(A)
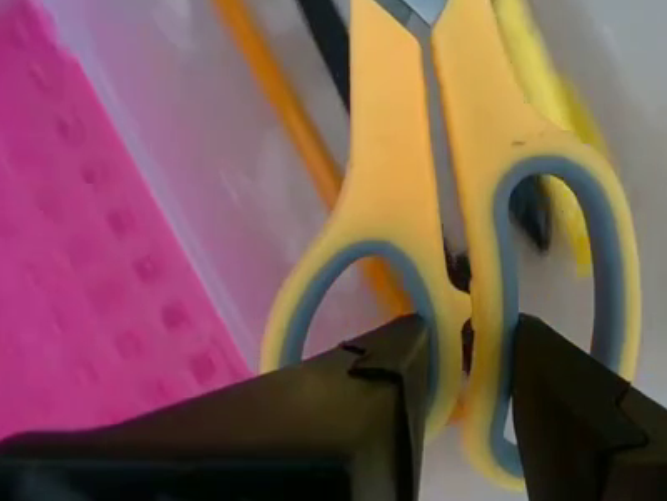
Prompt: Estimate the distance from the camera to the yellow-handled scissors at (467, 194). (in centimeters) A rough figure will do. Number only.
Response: 10

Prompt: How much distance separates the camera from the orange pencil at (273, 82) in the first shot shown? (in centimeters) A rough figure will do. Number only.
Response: 16

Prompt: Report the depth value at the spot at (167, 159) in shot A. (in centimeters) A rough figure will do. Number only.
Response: 17

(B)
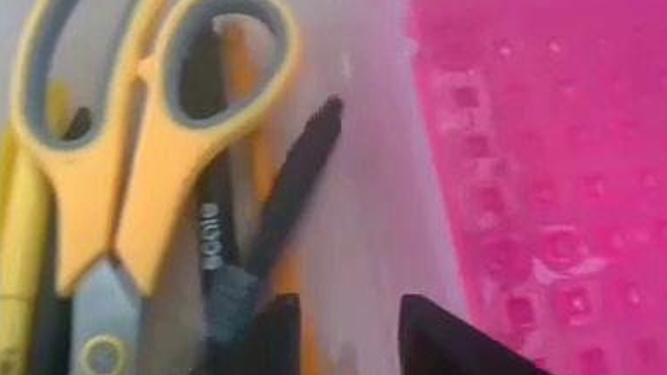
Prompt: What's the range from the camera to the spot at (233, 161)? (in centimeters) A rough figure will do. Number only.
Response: 16

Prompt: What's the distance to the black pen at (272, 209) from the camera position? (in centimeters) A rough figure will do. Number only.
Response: 15

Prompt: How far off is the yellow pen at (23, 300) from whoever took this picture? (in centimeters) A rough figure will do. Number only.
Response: 13

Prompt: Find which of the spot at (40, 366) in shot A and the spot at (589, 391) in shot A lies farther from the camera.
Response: spot at (40, 366) in shot A

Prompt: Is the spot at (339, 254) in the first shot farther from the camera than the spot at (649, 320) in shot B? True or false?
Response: false

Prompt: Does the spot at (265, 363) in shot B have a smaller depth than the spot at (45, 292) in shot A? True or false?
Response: true

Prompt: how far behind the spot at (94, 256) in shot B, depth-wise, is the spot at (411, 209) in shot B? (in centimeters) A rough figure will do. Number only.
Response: 3

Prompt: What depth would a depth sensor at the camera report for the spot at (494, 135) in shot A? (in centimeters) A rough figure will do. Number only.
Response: 10

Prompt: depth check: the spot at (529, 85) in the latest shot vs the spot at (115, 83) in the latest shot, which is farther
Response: spot at (529, 85) in the latest shot

